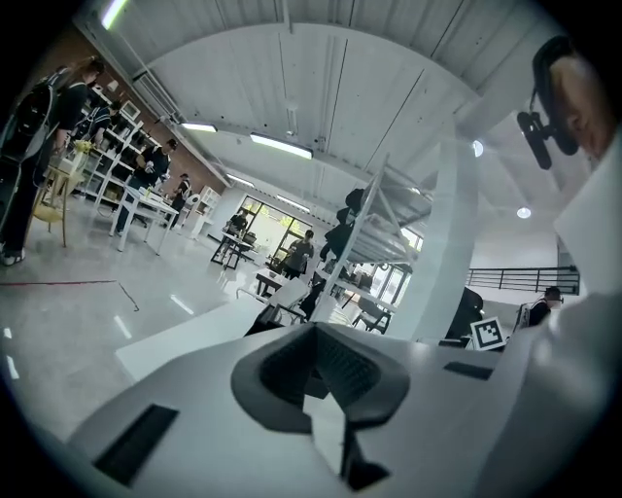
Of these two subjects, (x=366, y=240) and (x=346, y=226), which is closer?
(x=346, y=226)

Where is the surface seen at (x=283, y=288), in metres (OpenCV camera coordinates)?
(-0.230, 0.308, 1.184)

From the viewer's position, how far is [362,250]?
5.250 feet

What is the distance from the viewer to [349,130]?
1680 millimetres

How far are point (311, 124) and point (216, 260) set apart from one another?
11.517 feet

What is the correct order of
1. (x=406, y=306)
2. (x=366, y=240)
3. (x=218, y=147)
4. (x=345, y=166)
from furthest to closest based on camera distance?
1. (x=218, y=147)
2. (x=345, y=166)
3. (x=366, y=240)
4. (x=406, y=306)

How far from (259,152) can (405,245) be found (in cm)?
374.7

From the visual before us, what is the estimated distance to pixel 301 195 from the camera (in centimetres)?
419.8

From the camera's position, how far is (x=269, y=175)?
4.07m

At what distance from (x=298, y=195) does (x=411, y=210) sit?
355.5 cm

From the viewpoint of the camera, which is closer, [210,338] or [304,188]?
[210,338]

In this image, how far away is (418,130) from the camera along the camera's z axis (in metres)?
1.18

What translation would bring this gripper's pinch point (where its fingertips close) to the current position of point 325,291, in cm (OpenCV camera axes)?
(7.1, 17.4, 70.5)

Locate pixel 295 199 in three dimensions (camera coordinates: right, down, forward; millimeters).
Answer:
(-478, -1615, 4455)

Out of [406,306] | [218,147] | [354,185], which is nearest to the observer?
[406,306]

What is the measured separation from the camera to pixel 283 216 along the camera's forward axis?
467.2cm

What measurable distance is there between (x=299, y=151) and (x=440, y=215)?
213.3 centimetres

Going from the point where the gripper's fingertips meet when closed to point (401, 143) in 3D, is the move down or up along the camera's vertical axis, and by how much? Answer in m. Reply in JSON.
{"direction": "up", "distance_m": 1.441}

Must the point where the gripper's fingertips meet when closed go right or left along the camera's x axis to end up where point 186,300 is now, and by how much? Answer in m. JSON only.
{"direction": "left", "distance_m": 1.457}

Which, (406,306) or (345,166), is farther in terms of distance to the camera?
(345,166)

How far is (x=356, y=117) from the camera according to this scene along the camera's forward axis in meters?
1.43

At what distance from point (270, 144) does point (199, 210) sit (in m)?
3.86

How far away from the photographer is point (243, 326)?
1.390 ft

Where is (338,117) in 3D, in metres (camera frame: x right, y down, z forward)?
(0.366, -1.784, 1.537)

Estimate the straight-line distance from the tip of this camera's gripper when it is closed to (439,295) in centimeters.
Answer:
81.7

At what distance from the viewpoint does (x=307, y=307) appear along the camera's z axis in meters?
0.83

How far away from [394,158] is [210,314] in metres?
2.57
